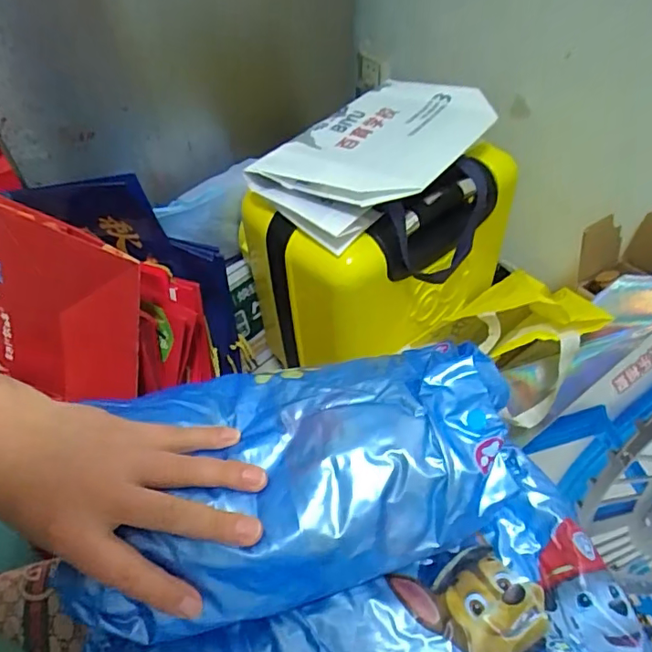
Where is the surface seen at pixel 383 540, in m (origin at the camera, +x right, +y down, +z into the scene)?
(0.033, 0.124, 0.306)

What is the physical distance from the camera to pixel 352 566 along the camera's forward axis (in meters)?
0.305

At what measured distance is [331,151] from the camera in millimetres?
644

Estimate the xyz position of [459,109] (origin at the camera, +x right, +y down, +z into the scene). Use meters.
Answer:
(0.179, -0.291, 0.710)

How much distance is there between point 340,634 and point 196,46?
717 millimetres

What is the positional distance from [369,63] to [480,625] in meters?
1.038

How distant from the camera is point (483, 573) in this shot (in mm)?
338

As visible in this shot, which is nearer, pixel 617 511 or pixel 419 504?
pixel 419 504

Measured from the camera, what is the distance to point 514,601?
12.86 inches

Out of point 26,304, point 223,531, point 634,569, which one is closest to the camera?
point 223,531

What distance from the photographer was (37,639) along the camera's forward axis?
0.352m

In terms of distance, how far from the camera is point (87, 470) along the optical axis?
0.285 meters

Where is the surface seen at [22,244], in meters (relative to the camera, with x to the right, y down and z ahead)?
(-0.350, -0.094, 0.610)

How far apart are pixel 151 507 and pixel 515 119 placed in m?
0.855

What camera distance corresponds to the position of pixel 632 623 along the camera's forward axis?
306 millimetres

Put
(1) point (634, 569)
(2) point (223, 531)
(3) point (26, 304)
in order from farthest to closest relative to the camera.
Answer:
(3) point (26, 304) → (1) point (634, 569) → (2) point (223, 531)

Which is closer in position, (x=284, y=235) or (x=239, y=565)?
(x=239, y=565)

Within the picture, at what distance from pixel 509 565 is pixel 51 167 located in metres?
0.679

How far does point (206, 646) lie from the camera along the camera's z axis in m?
0.314

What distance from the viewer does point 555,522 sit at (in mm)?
343

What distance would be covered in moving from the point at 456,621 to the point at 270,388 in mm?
184

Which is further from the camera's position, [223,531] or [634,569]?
[634,569]

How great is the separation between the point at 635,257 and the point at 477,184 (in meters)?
0.284
